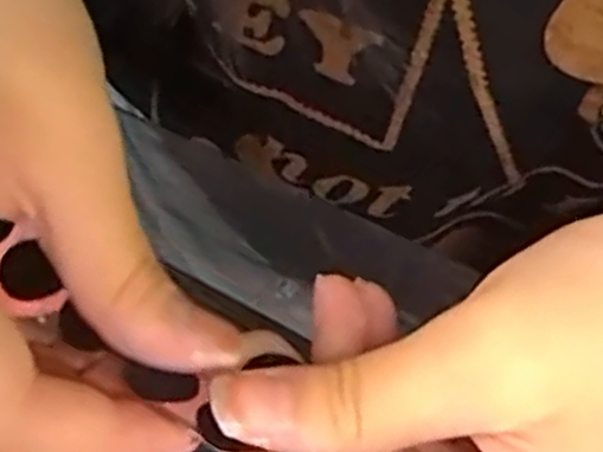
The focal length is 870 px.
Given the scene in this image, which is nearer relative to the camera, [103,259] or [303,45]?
[103,259]

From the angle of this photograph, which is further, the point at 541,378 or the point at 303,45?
the point at 303,45

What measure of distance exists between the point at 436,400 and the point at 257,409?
29 mm

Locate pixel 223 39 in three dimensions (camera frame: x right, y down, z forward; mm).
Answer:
(-18, -42, 194)

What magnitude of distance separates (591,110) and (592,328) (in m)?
0.058

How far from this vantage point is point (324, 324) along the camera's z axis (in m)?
0.173

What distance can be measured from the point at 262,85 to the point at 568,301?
94 mm

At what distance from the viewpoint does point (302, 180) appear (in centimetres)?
22.7

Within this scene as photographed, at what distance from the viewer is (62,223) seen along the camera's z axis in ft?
0.462

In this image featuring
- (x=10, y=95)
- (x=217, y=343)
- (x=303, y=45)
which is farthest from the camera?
(x=303, y=45)

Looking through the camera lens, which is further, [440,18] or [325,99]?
[325,99]

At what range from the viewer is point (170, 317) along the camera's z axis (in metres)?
0.149

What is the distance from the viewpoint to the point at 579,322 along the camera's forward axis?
0.135 meters

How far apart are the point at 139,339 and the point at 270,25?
7.6cm

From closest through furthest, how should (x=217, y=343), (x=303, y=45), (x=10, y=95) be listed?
(x=10, y=95), (x=217, y=343), (x=303, y=45)

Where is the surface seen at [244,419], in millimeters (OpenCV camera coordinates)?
(-9, 32, 143)

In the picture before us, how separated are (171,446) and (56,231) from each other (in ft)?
0.134

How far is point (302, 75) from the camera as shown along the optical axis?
19.5 cm

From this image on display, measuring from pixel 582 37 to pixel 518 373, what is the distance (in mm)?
62

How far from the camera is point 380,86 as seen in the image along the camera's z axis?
0.187 m

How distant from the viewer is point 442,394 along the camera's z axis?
14.0 cm

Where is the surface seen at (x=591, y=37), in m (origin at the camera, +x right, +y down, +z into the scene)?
(0.051, -0.033, 0.156)

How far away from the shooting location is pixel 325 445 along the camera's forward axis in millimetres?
145
